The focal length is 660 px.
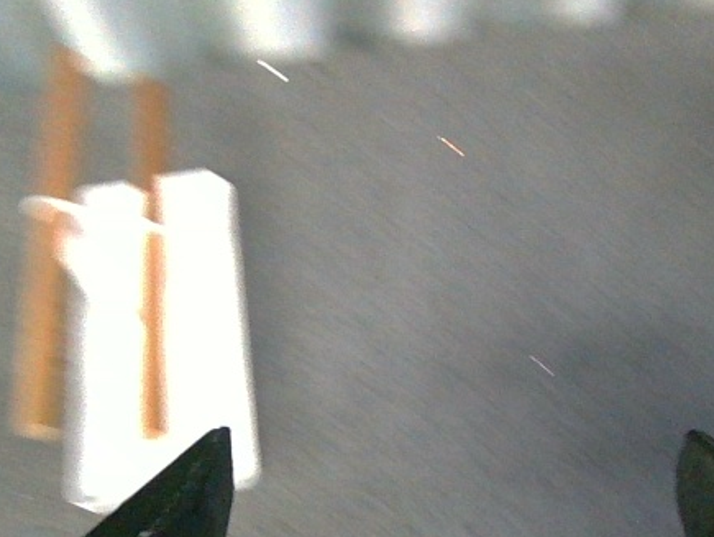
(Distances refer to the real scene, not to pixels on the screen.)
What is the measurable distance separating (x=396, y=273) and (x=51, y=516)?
272 millimetres

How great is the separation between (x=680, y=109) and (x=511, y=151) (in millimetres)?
166

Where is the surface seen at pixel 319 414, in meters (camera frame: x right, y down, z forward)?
(-0.024, 0.094, 0.418)

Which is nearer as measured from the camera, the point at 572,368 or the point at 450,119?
the point at 572,368

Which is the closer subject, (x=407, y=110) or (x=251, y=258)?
(x=251, y=258)

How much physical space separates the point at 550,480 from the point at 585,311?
12.8cm

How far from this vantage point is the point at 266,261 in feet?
1.605

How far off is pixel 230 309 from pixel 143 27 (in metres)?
0.271

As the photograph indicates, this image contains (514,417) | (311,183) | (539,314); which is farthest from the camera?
(311,183)

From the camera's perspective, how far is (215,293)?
1.551 ft

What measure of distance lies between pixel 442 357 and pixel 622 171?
23.1 cm

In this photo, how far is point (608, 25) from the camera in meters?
0.643

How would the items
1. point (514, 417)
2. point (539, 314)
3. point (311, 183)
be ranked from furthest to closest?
point (311, 183) > point (539, 314) > point (514, 417)

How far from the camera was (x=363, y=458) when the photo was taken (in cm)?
40.0

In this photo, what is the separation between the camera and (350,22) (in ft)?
1.979

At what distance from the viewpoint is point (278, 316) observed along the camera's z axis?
0.462m

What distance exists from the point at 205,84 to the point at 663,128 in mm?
405

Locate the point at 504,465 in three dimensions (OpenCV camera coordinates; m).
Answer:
(0.091, 0.122, 0.393)

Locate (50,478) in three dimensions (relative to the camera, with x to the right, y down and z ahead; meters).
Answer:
(-0.188, 0.129, 0.400)

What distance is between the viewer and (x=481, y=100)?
0.584 meters

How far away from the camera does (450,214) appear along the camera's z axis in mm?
509

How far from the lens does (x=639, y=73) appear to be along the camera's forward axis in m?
0.603

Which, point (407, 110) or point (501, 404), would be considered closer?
point (501, 404)
